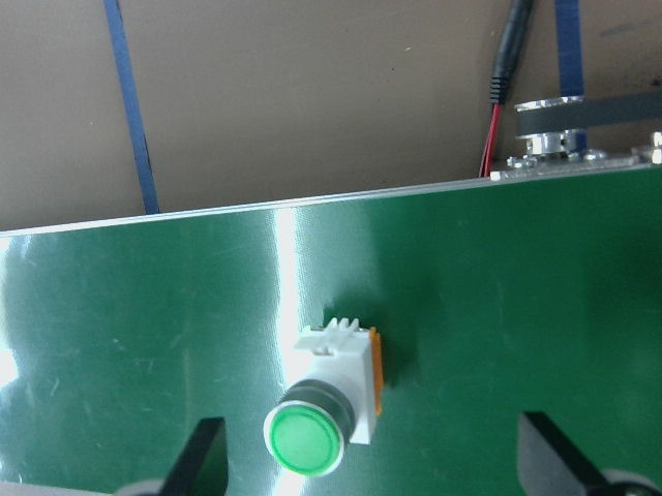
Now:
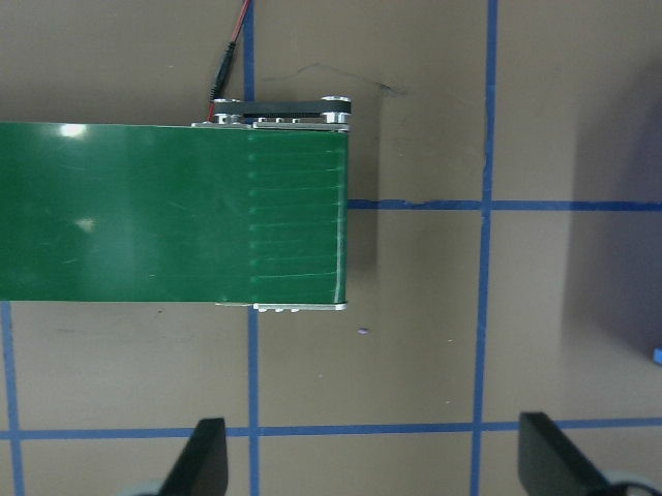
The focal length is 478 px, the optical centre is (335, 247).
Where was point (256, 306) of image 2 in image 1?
out of view
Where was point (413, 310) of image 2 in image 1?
out of view
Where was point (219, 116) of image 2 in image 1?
[533, 139]
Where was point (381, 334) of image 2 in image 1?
out of view
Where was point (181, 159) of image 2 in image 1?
[475, 251]
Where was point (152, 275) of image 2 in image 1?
[429, 472]
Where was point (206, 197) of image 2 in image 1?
[534, 327]
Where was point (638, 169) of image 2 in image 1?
out of view
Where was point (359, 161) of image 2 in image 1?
out of view
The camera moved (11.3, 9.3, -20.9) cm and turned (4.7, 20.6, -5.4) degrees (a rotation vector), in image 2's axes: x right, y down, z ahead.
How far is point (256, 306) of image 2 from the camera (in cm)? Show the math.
Match in image 1: out of view, so can't triangulate
Depth by eye ≈ 42.1 cm
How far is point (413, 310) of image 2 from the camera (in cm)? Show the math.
Match in image 1: out of view, so can't triangulate
Depth by eye ≈ 49.7 cm
